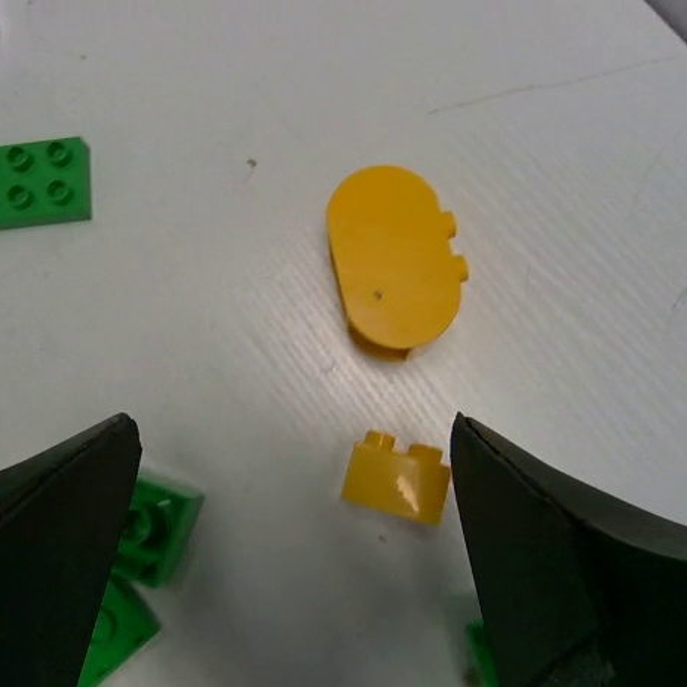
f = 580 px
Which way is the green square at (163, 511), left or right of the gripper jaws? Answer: To center on the green square at (163, 511), the arm must translate left.
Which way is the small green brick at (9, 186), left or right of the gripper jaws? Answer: To center on the small green brick at (9, 186), the arm must translate left.
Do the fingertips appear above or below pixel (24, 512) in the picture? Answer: In the picture, the fingertips are above pixel (24, 512).
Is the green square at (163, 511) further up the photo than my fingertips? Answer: No.
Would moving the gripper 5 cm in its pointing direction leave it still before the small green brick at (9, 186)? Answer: Yes
